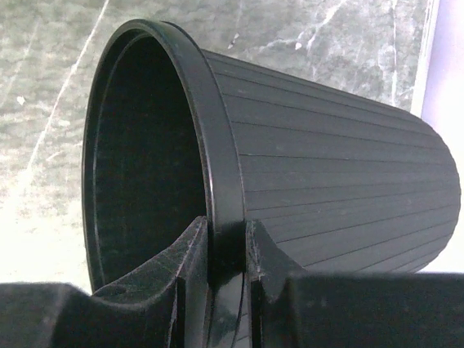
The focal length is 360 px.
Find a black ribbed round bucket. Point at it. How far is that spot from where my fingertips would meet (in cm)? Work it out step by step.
Where the fingertips would meet: at (229, 226), depth ≈ 14.9 cm
Black ribbed round bucket: at (225, 140), depth ≈ 14.1 cm
Ahead = object depth − fingertip depth = 14.1 − 14.9 = -0.8 cm
Right of the fingertips ≈ -0.1 cm
Down from the fingertips ≈ -3.5 cm
Distance = √(ahead² + right² + down²) = √((-0.8)² + (-0.1)² + (-3.5)²) = 3.6 cm
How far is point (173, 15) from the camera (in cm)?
36.3
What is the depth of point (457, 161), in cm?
49.4
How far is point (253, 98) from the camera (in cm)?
17.1
